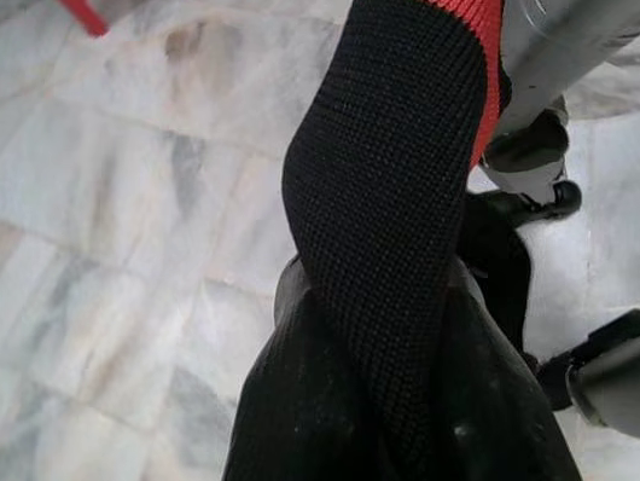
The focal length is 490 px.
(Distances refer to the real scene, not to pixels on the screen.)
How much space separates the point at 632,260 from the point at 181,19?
104.9 centimetres

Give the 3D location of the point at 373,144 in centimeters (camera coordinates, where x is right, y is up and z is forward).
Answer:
(0.7, 1.2, 6.2)

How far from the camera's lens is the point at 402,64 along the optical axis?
6.5 centimetres

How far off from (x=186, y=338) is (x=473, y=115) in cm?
95.4

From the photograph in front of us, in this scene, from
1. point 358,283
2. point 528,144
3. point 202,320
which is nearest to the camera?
point 358,283

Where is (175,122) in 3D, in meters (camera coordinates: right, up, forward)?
(-0.313, 0.256, 1.073)

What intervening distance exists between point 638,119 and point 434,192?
920 mm

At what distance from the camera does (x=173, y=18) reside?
114.7 cm

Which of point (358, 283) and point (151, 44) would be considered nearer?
point (358, 283)

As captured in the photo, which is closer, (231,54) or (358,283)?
(358,283)

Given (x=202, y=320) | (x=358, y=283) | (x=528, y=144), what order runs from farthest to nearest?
(x=202, y=320) → (x=528, y=144) → (x=358, y=283)

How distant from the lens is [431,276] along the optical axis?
0.201 feet

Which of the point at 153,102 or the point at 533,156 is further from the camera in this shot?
the point at 153,102

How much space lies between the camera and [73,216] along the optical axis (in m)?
1.102

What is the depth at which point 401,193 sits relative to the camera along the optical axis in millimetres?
61

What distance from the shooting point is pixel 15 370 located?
1066mm

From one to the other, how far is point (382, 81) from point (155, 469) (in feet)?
3.336

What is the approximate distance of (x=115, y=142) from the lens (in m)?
1.111

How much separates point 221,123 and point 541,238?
667 mm

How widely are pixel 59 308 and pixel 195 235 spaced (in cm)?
34.7

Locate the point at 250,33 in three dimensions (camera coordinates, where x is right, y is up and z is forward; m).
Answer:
(-0.151, 0.452, 1.069)

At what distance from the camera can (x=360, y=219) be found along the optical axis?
2.41 inches

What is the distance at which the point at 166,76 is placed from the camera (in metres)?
1.110
